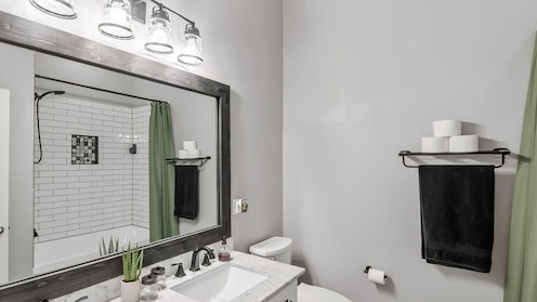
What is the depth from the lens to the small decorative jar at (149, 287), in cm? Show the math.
Edges: (150, 273), (149, 300)
Physical span parallel to the image plane ≈ 12.2 cm
Span in pixels = √((150 − 149)² + (300 − 273)²) = 27 px
Focal length ≈ 280 px
Distance from the camera = focal length × physical span ÷ span in pixels = 280 × 12.2 ÷ 27 = 126.5 cm
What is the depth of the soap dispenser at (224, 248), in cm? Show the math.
Edges: (224, 236), (224, 262)
Physical span parallel to the image plane ≈ 15.8 cm
Span in pixels = 262 − 236 = 26 px
Distance from the camera = focal length × physical span ÷ span in pixels = 280 × 15.8 ÷ 26 = 170.2 cm
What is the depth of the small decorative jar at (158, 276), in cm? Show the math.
Edges: (157, 265), (159, 290)
Physical span parallel to the image plane ≈ 11.7 cm
Span in pixels = √((159 − 157)² + (290 − 265)²) = 25 px
Distance from the camera = focal length × physical span ÷ span in pixels = 280 × 11.7 ÷ 25 = 131.0 cm
